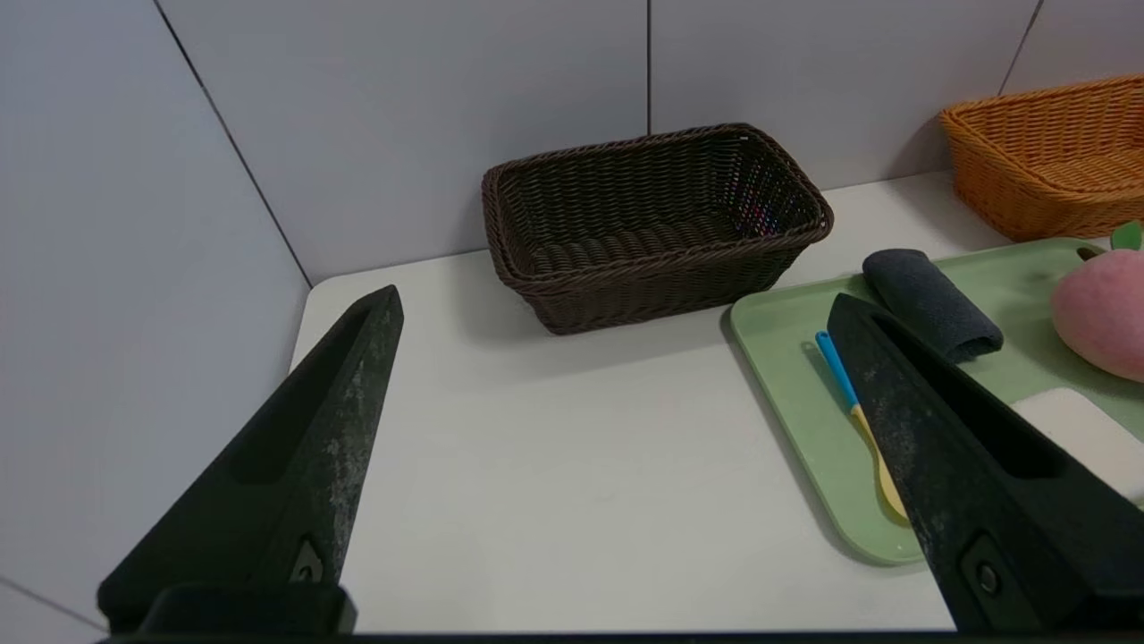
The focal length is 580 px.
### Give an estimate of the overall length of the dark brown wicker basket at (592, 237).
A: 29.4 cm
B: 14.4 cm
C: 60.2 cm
A

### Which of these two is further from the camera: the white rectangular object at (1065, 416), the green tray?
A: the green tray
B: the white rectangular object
A

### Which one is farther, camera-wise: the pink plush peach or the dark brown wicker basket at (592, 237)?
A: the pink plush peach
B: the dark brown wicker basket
B

